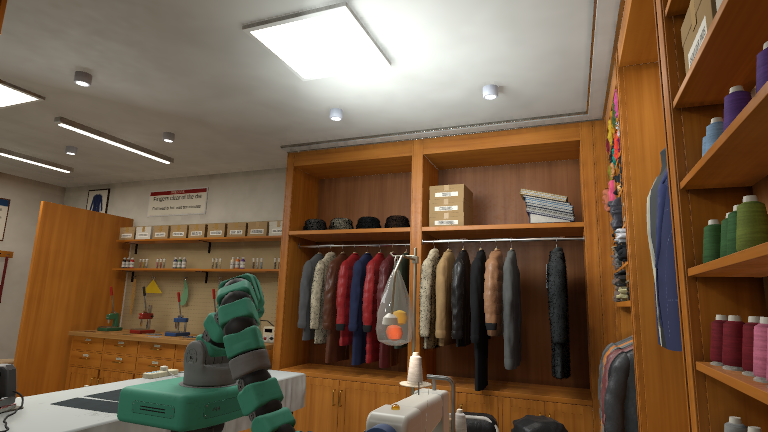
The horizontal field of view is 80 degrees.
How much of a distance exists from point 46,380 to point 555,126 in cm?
556.0

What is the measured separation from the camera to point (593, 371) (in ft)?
10.497

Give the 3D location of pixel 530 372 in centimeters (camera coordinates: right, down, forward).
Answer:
(120.6, 128.8, 380.6)

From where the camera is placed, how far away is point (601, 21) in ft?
7.532

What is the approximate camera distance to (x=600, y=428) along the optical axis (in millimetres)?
2948

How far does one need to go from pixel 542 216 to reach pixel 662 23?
2.283 meters

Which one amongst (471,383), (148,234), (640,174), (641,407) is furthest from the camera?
(148,234)

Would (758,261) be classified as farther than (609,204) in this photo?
No

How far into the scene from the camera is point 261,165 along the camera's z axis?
5.084 meters

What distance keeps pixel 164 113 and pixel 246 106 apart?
2.424ft

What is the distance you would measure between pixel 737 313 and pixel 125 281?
6.159m

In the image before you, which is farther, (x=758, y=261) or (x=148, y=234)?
(x=148, y=234)

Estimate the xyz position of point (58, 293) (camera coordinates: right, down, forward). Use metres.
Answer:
(-3.499, 0.833, 4.971)

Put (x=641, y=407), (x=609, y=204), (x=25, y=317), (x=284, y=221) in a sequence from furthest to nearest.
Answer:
(x=25, y=317)
(x=284, y=221)
(x=609, y=204)
(x=641, y=407)

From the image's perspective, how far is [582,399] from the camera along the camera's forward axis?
3.201 metres

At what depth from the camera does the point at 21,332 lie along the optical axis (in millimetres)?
4624

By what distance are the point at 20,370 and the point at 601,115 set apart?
5.821 meters

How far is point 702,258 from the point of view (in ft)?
3.900

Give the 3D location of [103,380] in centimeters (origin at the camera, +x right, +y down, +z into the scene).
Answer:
(-287.4, 168.6, 473.8)

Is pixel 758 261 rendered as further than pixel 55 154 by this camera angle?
No

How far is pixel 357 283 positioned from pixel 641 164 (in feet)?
7.741

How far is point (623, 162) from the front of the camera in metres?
2.379

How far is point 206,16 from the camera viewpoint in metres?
2.406
